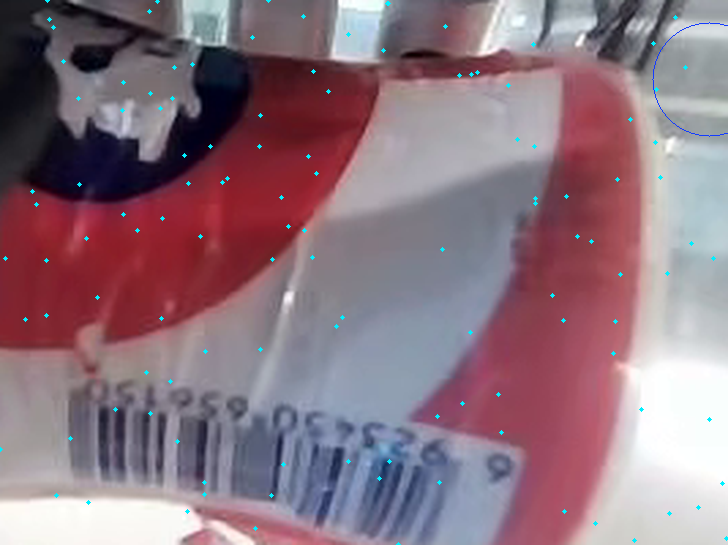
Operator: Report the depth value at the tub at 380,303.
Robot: 10.7 centimetres.
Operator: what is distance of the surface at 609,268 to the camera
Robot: 11.7 centimetres.
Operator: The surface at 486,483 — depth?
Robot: 11.6 centimetres.
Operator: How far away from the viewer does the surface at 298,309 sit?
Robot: 10.6 centimetres.
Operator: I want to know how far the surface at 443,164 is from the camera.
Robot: 11.2 centimetres.
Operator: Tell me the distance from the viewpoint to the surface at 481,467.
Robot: 11.5 centimetres.
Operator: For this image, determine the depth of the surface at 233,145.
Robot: 10.9 centimetres.
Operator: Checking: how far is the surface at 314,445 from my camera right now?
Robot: 10.6 centimetres.
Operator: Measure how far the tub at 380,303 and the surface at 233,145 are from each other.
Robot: 2.8 centimetres.
